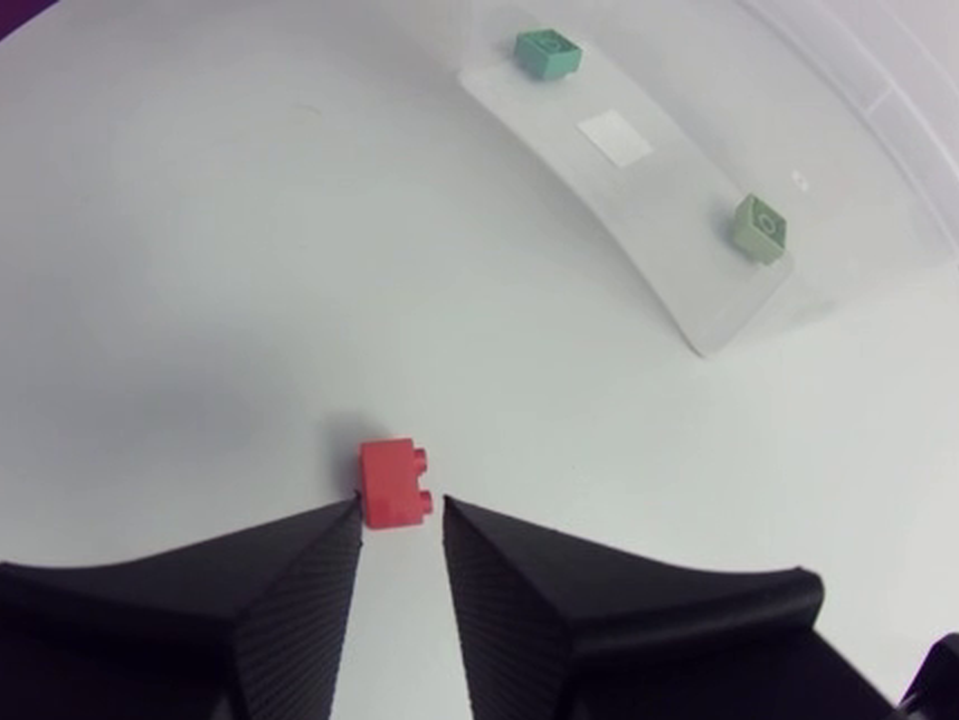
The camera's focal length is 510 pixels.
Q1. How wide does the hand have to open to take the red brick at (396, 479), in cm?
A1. About 2.3 centimetres across.

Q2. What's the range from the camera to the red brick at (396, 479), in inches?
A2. Its depth is about 6.9 inches.

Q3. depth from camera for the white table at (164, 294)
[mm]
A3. 224 millimetres or so.

